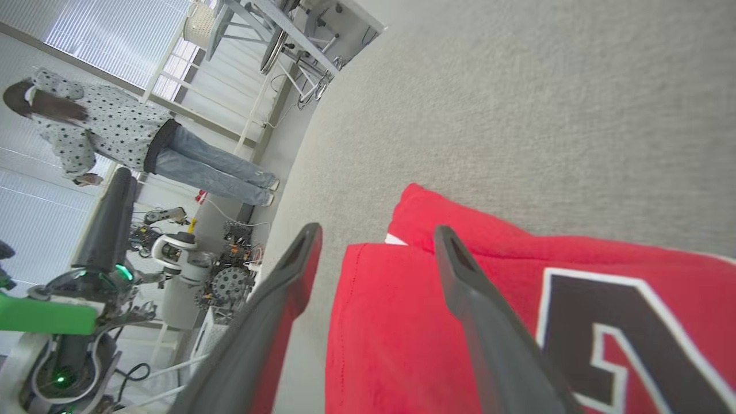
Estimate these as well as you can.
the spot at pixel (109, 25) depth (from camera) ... 2.78 m
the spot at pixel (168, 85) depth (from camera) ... 3.16 m
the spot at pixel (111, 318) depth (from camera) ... 0.22 m
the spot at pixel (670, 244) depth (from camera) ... 0.10 m
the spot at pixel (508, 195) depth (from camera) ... 0.16 m
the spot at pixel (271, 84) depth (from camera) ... 3.66 m
